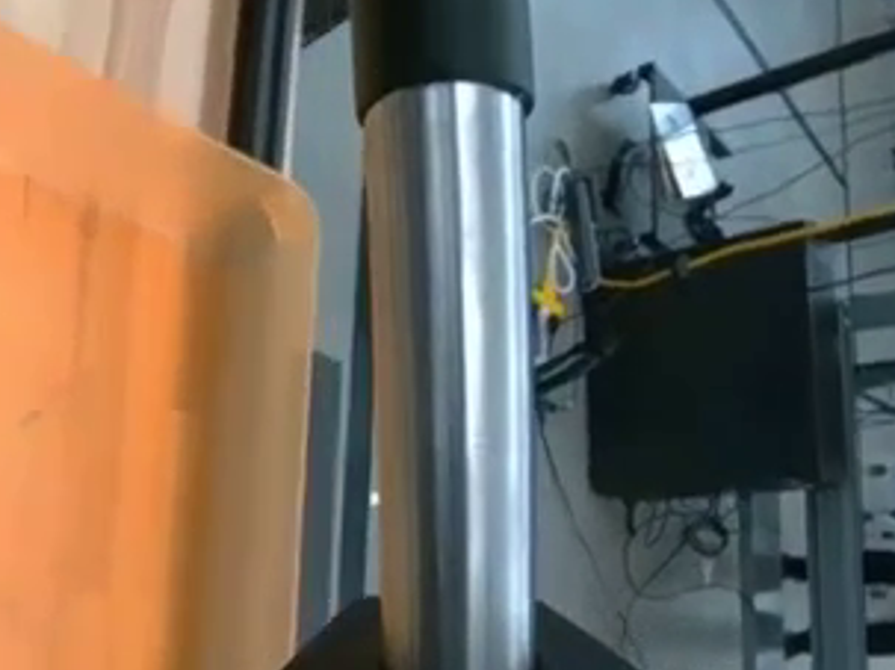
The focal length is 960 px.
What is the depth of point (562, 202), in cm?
248.8
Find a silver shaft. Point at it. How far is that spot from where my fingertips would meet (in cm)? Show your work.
Where the fingertips would meet: pixel (463, 641), depth ≈ 10.9 cm
Silver shaft: pixel (453, 391), depth ≈ 8.2 cm
Forward = object depth - fingertip depth = 8.2 - 10.9 = -2.7 cm
Right of the fingertips ≈ -0.3 cm
Down from the fingertips ≈ -2.6 cm
Distance = √(forward² + right² + down²) = √((-2.7)² + (-0.3)² + (-2.6)²) = 3.8 cm
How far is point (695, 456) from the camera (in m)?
2.315
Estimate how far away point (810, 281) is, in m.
2.144
